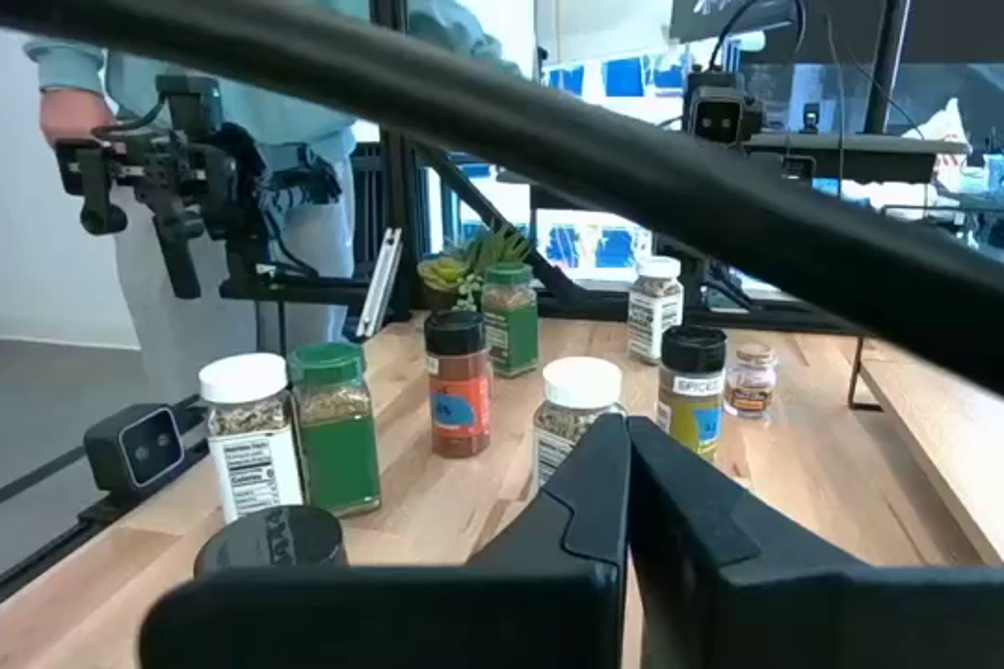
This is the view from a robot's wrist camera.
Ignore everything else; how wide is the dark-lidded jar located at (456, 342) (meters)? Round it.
Approximately 0.04m.
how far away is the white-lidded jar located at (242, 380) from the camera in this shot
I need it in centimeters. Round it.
About 33cm.
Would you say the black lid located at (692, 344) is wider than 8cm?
No.
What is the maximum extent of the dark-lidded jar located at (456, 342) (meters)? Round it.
Maybe 0.11m.
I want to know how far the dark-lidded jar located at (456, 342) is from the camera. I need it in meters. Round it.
Roughly 0.43m from the viewpoint.
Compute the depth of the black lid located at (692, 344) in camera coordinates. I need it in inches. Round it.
16in.
